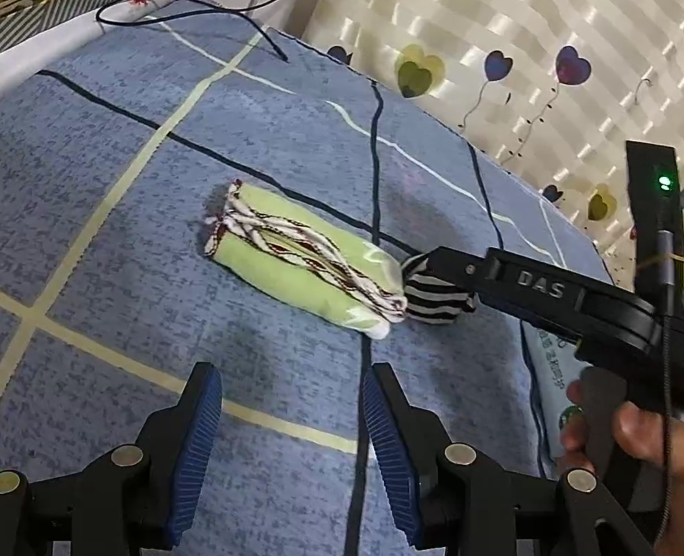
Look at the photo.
What is the direct line distance between the surface at (x=566, y=245) and the surface at (x=256, y=221)?
Answer: 552 mm
Check which of the surface at (x=611, y=363) and the surface at (x=468, y=23) is farther from the camera.
Answer: The surface at (x=468, y=23)
Who's closer to the camera, the surface at (x=566, y=245) or the surface at (x=126, y=369)?
Answer: The surface at (x=126, y=369)
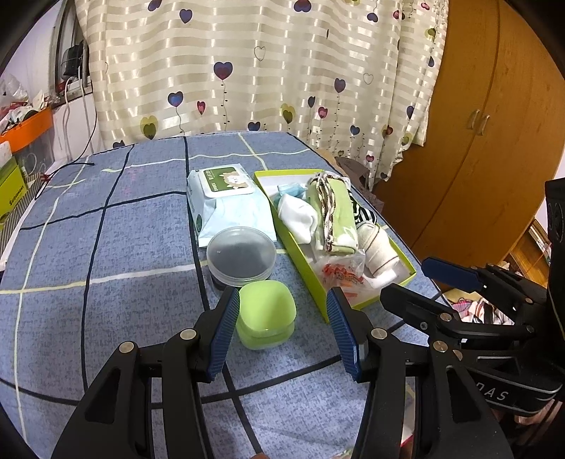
What is the direct line distance between the surface at (x=243, y=241) and the surface at (x=286, y=417)?
Answer: 186 mm
Check which of the surface at (x=419, y=224) and the surface at (x=361, y=347) is farther from the camera.
Answer: The surface at (x=419, y=224)
Who's closer to the camera, the surface at (x=295, y=297) or the surface at (x=264, y=178)?
Answer: The surface at (x=295, y=297)
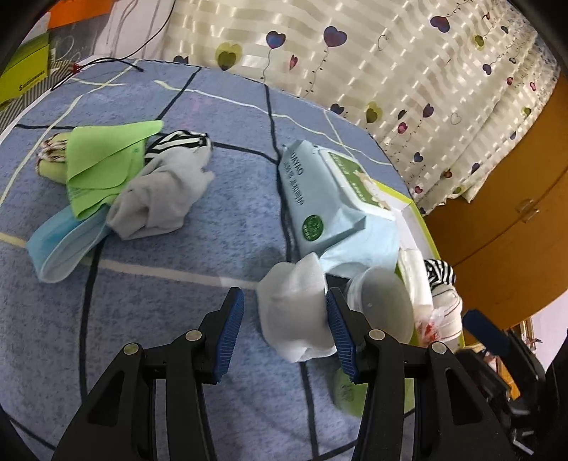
What is the direct line distance between the surface at (x=227, y=195) and the surface at (x=449, y=205)?
Answer: 1095 mm
Check which of the surface at (x=227, y=195) and the surface at (x=173, y=184) is farther from the camera.
Answer: The surface at (x=227, y=195)
Who's closer to the camera, the surface at (x=119, y=161) or the surface at (x=449, y=205)?
Answer: The surface at (x=119, y=161)
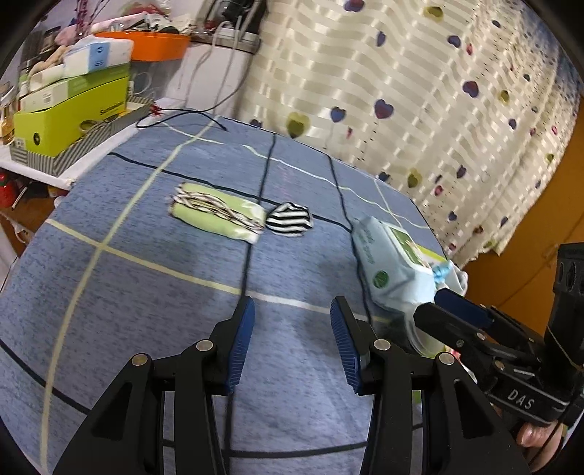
What is the direct line distance between the surface at (x=335, y=366) and the surface at (x=399, y=242)?
Answer: 192 mm
Check which of the surface at (x=279, y=52) and the surface at (x=126, y=181) is farther from the camera.
Answer: The surface at (x=279, y=52)
Who's closer to the camera, the surface at (x=207, y=215) or the surface at (x=335, y=366)?
Answer: The surface at (x=335, y=366)
